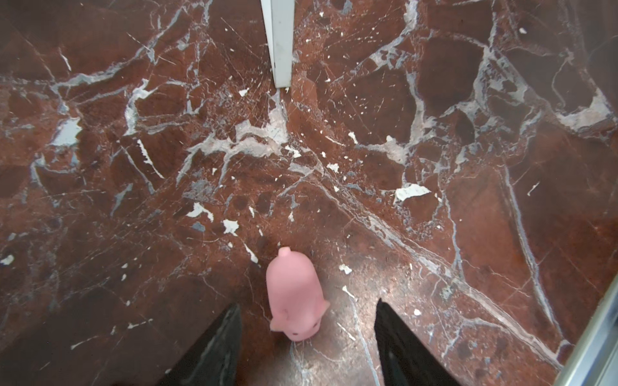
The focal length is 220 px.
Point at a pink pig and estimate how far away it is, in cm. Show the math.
Position in the image: (299, 306)
Edges: (268, 296), (322, 291)
Size in the image = √((322 - 268)² + (296 - 291)²) = 54 px
True size ≈ 3.1 cm
Distance = focal length · true size / size in the image = 220 · 3.1 / 54 = 12.6 cm
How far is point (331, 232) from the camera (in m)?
0.151
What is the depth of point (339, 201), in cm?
15.7
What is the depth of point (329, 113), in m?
0.170
